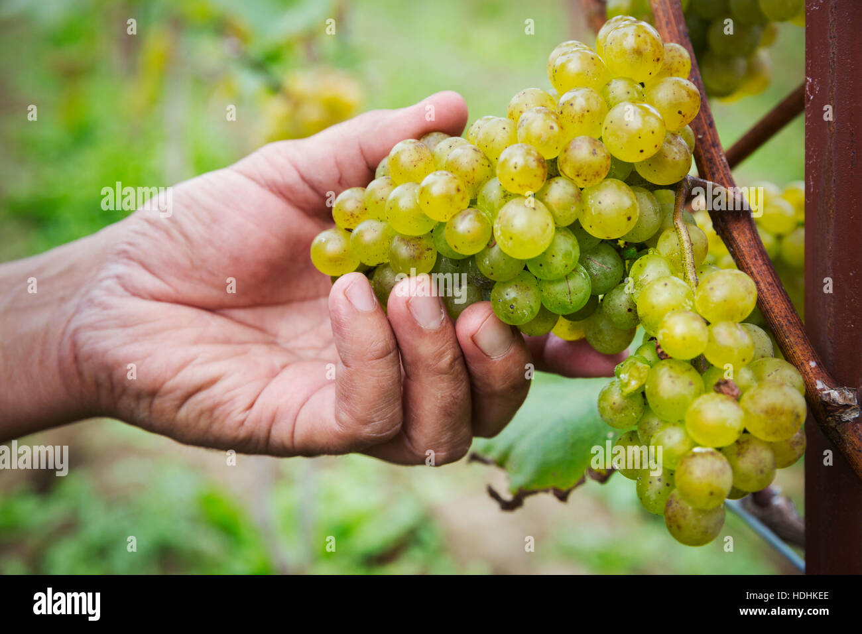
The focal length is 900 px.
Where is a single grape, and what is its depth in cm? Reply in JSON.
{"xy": [703, 478], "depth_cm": 20.0}
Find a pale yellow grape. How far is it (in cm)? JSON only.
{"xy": [634, 52], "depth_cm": 22.0}
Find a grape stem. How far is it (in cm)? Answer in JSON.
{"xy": [684, 235], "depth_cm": 21.9}
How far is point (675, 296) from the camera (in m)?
0.21
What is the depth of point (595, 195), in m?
0.22
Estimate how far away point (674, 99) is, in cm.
21.7
